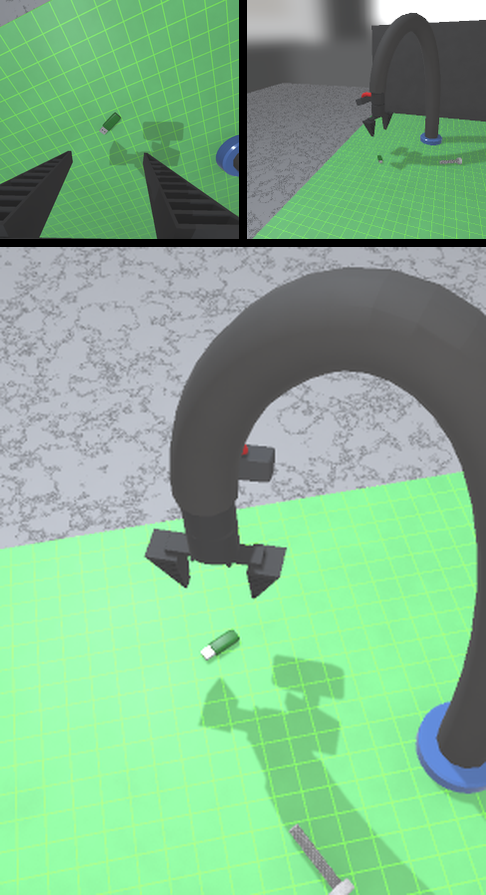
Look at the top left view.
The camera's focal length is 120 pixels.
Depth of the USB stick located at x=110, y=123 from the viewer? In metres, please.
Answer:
0.204
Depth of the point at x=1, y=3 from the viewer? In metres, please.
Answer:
0.808
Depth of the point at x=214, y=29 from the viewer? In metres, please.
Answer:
0.169
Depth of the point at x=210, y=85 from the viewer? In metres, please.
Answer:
0.195
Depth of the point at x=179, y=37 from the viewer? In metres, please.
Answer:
0.172
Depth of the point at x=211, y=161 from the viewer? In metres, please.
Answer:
0.249
